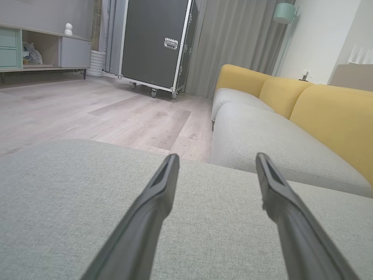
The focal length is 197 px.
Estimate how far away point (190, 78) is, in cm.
355.2
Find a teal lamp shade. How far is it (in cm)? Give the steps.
Location: (284, 12)
Opposite edges: (274, 11), (294, 15)
Span in the image = √((294 - 274)² + (15 - 11)²) = 20 px
Actual span ≈ 29.9 cm
Distance from the camera = focal length · actual span / span in the image = 197 · 29.9 / 20 = 294.5 cm
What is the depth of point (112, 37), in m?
3.24
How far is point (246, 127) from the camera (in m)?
0.89
